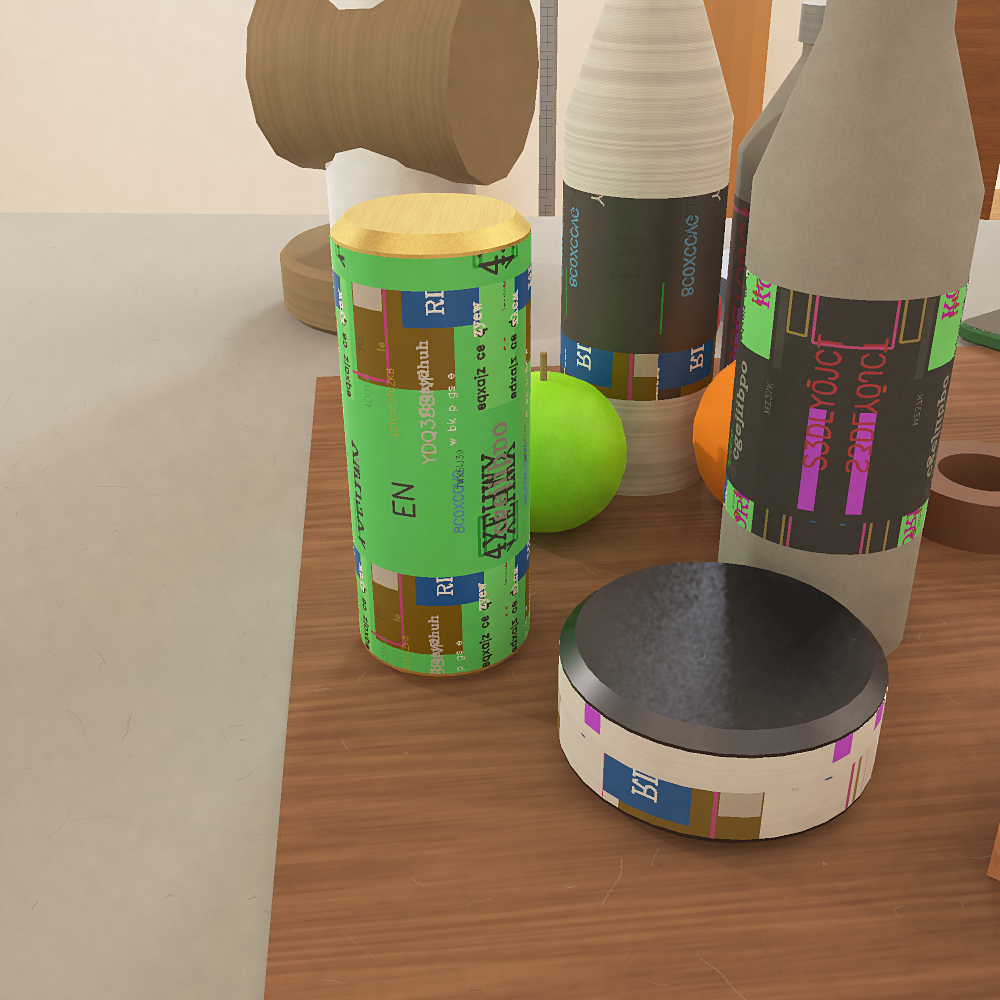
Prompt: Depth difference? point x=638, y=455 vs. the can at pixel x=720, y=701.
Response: Roughly 16 centimetres.

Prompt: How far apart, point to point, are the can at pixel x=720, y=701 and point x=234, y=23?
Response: Roughly 340 centimetres.

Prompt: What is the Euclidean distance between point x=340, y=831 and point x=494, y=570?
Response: Roughly 8 centimetres.

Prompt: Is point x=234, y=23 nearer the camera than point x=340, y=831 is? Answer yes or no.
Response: No.

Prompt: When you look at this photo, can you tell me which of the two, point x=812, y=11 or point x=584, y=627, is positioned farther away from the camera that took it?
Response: Point x=812, y=11.

